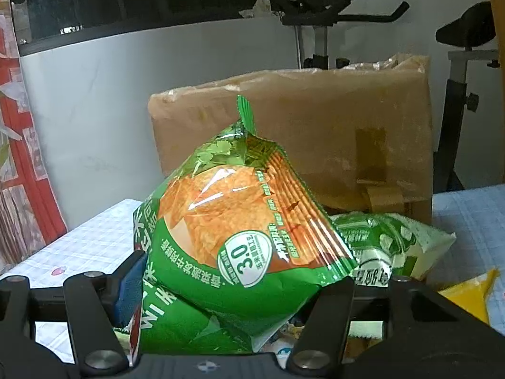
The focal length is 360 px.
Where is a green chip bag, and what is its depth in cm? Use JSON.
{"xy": [238, 228], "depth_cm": 9.8}
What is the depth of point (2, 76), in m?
0.786
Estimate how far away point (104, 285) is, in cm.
9.6
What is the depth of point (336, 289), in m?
0.084
